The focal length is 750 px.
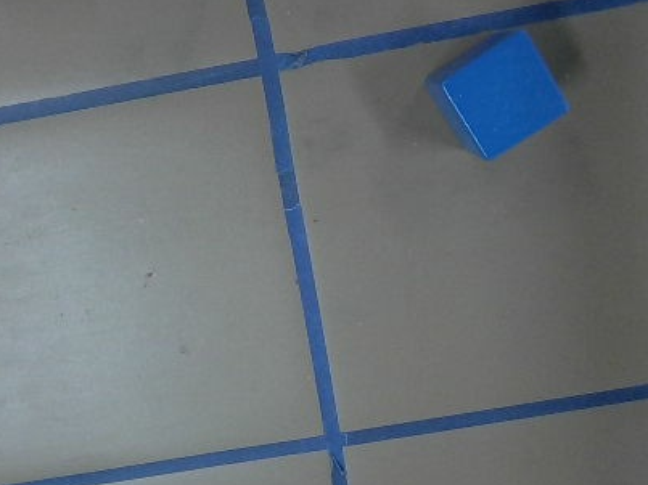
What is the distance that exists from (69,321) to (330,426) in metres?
0.177

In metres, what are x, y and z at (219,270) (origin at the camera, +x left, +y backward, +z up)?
(0.064, -0.453, -0.017)

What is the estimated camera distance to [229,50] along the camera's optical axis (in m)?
0.424

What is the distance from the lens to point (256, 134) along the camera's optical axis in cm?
43.5

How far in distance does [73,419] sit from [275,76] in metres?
0.253

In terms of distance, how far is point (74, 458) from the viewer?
18.84 inches

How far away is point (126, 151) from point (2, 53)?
8.9cm

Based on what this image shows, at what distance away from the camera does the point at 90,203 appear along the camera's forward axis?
441mm

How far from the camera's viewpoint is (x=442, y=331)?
1.536 feet

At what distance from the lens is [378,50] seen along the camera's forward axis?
427 mm

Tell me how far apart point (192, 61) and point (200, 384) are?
19.9cm

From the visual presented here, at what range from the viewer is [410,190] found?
0.447 metres

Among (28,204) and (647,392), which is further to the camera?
(647,392)

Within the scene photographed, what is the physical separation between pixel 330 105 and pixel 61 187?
6.55 inches

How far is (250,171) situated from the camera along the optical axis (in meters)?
0.440

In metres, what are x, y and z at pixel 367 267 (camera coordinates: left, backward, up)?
(-0.026, -0.456, -0.015)

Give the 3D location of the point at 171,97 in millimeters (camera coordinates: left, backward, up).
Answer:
(88, -429, 84)

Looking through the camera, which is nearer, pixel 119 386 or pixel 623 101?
pixel 623 101

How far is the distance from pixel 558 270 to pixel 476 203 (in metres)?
0.066

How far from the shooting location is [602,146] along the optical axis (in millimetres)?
445
